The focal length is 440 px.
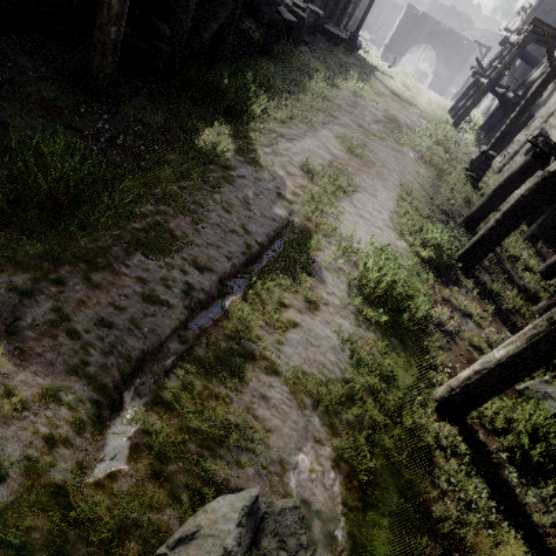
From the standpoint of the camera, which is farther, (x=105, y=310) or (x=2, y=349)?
(x=105, y=310)

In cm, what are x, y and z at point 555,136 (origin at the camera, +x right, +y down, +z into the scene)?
(551, -280, 878)

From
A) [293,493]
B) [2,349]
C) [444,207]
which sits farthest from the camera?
[444,207]

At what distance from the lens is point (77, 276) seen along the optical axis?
4.34 meters

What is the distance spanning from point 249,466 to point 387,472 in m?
1.55

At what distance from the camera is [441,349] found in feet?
22.3

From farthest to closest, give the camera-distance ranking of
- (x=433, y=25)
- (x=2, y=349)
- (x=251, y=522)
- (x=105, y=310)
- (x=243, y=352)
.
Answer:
(x=433, y=25) > (x=243, y=352) > (x=105, y=310) > (x=2, y=349) > (x=251, y=522)

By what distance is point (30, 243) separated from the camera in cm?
447

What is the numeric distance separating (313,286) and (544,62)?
84.6ft

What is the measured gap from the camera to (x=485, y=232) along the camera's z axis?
903 centimetres

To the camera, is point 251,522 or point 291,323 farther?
point 291,323

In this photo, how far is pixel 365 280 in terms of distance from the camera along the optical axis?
639 cm

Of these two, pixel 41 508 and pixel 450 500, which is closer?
pixel 41 508

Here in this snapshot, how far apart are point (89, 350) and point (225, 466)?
60.2 inches

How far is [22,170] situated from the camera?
16.3 feet

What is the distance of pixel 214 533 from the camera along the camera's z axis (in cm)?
288

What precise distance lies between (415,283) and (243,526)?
5.61 m

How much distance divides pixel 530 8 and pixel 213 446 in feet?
117

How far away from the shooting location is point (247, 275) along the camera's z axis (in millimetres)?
5547

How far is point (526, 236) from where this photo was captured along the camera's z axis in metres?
12.6

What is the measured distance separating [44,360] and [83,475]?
1.02 metres

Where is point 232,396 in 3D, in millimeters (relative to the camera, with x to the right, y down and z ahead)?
(-426, 1116, 4120)

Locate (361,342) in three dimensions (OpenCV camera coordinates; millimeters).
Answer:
(1076, 834, 5630)
